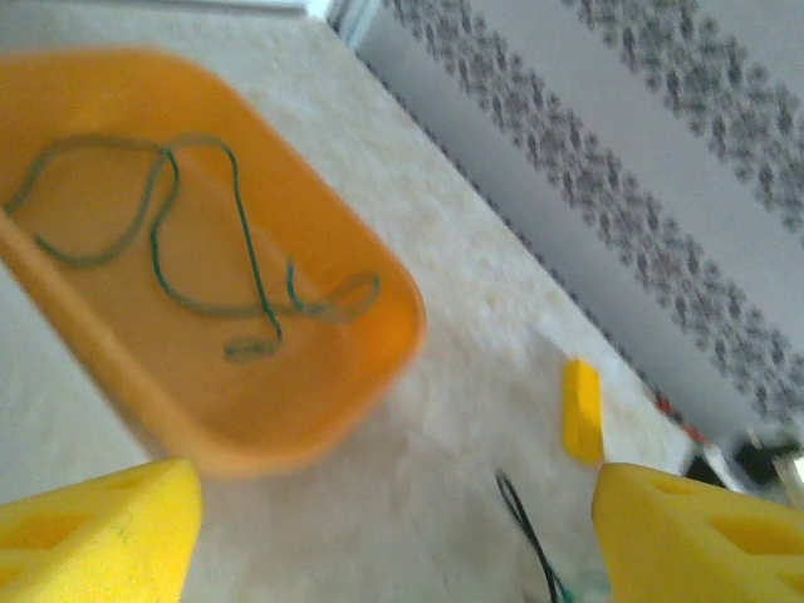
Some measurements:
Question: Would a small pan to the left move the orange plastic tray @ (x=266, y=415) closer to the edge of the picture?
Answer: No

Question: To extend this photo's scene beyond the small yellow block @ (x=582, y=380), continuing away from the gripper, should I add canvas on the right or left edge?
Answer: Right

